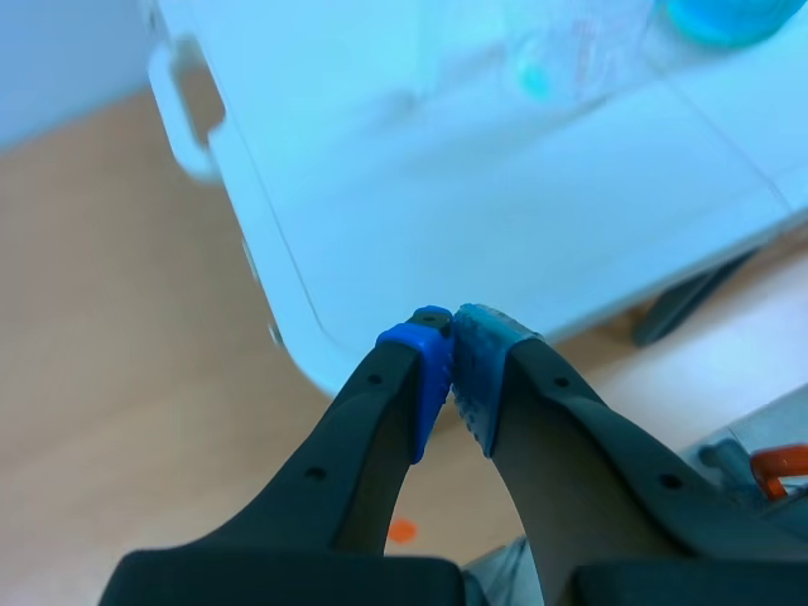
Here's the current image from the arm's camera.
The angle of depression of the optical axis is 66 deg.
